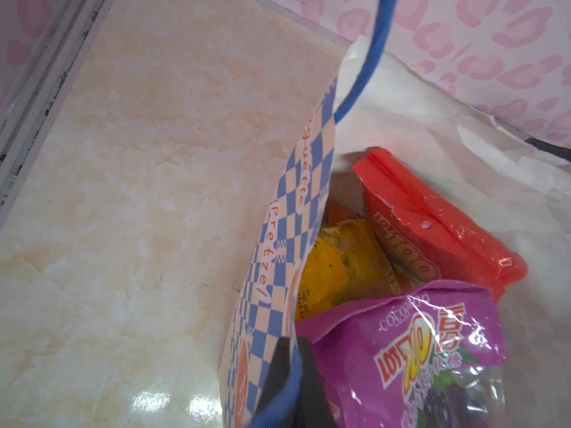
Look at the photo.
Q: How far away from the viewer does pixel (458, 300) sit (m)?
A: 0.144
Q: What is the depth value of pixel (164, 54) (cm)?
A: 34.2
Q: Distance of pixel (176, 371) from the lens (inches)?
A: 11.3
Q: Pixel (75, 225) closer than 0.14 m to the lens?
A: no
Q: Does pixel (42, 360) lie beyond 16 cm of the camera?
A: yes
